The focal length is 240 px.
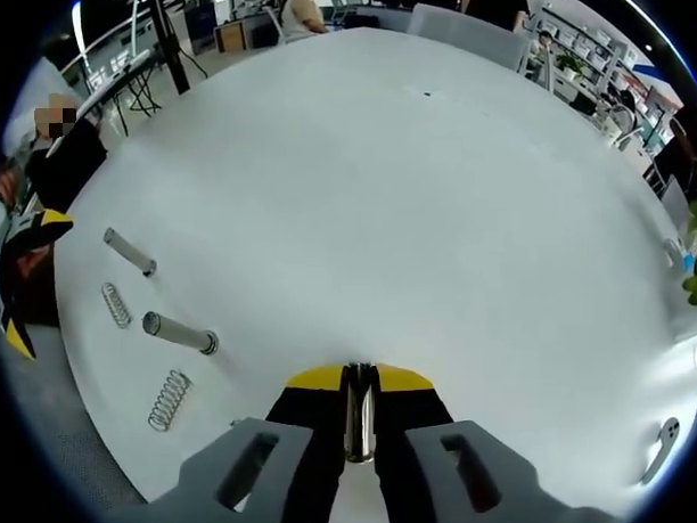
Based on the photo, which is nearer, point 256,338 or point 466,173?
point 256,338

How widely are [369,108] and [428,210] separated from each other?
16.9 cm

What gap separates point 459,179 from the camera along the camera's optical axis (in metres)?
0.20

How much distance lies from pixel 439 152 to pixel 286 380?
240 millimetres

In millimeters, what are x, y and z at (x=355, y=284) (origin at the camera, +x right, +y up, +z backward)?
(5, -15, -154)

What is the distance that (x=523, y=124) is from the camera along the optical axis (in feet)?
0.90

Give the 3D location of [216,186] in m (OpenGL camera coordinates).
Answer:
(-0.125, 0.071, -0.197)

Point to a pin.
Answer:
[357,419]

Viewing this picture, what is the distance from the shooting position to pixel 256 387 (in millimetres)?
123

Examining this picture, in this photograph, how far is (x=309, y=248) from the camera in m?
0.17

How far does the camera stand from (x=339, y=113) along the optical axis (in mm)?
248

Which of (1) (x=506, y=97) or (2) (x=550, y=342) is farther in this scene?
(1) (x=506, y=97)

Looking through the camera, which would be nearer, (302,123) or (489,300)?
(489,300)

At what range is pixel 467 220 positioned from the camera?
0.18m

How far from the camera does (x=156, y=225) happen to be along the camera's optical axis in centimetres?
18.0

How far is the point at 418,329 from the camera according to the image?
14.0 cm

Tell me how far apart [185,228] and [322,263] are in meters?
0.13

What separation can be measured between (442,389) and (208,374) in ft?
0.48
